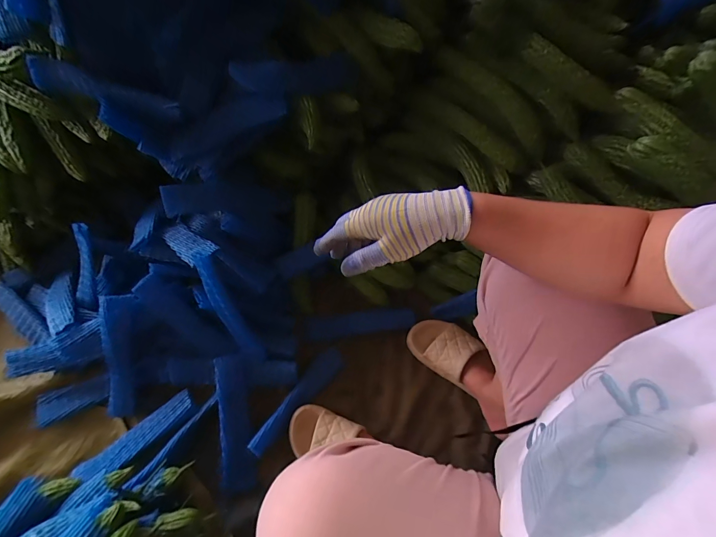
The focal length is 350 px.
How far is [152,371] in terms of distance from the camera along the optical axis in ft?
2.17

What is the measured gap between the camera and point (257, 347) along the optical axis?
659 mm

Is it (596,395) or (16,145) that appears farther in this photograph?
(16,145)

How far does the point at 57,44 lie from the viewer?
551 millimetres

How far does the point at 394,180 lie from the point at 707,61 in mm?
514

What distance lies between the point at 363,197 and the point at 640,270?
19.88 inches

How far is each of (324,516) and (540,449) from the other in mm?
174

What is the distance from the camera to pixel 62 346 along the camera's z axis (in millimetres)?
616

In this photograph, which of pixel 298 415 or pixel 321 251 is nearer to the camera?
pixel 321 251

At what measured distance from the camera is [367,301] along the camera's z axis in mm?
768

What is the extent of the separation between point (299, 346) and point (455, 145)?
51.1 centimetres

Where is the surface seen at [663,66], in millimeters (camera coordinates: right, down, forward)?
(534, -353, 615)

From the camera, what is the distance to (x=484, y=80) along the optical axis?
650mm

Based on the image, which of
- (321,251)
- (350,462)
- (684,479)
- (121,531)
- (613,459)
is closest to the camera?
(684,479)

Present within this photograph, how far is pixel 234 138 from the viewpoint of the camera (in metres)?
0.63

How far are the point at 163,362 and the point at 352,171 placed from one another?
52.9 centimetres

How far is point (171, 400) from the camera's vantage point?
650 millimetres

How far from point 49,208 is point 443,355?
85.3 centimetres

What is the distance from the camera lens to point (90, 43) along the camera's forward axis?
1.794 ft

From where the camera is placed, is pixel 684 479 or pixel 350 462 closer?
pixel 684 479

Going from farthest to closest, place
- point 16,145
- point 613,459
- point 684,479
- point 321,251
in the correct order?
point 16,145
point 321,251
point 613,459
point 684,479

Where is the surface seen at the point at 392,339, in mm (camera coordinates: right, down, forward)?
(74, 151, 747)

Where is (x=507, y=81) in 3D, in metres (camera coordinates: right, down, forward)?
(0.264, -0.332, 0.624)
